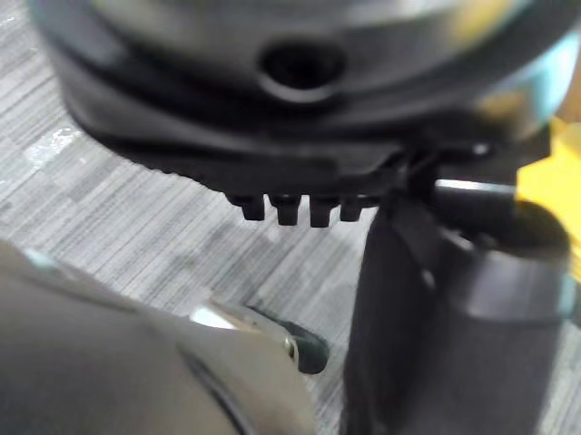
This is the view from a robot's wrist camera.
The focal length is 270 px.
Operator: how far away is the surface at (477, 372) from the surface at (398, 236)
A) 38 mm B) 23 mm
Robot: B
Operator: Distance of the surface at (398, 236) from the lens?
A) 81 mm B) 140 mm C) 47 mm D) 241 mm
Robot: C
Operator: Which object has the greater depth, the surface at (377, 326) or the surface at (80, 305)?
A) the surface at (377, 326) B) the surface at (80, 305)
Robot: B
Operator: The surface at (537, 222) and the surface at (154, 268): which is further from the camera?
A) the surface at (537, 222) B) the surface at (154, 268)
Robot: B
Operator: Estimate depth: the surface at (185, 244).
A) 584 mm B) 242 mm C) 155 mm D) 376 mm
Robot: A
